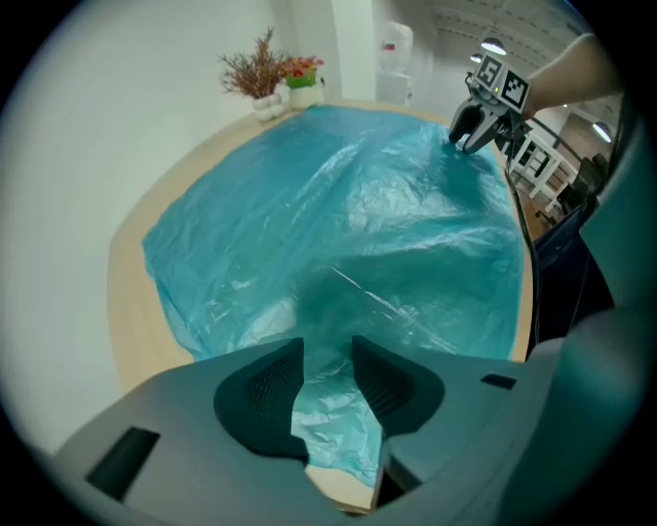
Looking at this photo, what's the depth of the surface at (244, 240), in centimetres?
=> Approximately 16.1 cm.
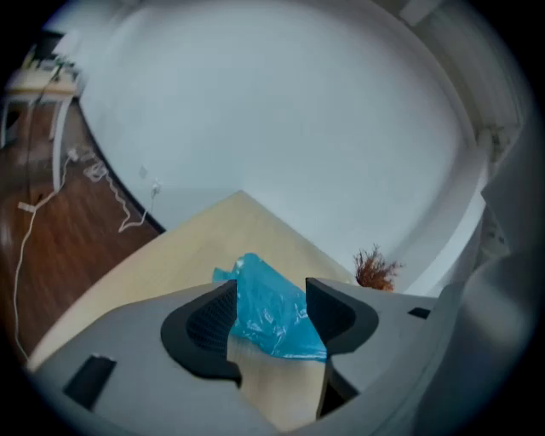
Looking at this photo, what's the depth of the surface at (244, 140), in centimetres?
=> Approximately 65.9 cm.
